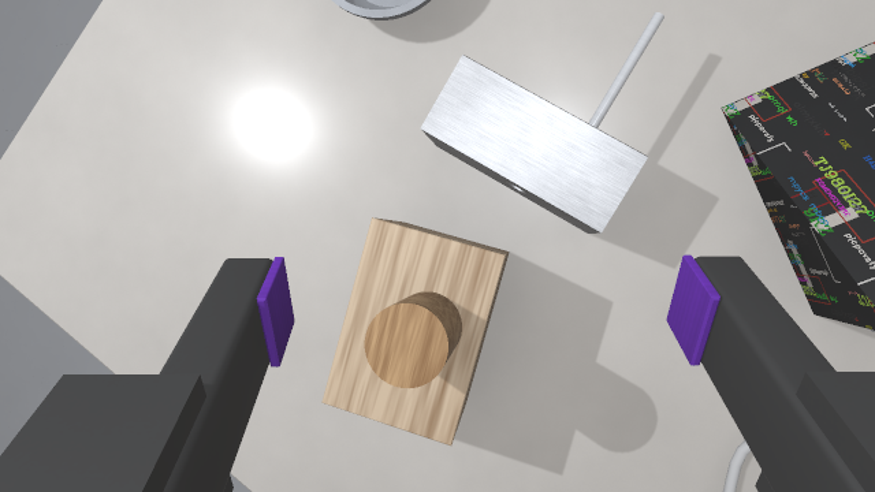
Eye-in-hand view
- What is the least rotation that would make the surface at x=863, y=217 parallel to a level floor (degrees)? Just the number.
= 30
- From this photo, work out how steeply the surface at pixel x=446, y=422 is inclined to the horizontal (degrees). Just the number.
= 0
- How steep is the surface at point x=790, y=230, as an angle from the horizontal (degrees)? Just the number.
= 90
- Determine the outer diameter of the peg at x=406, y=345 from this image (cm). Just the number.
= 3.4
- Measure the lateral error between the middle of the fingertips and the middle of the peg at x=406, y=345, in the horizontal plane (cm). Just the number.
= 4.8
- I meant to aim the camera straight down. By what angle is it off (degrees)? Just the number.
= 8
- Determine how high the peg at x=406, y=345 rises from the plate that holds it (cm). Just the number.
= 5.2
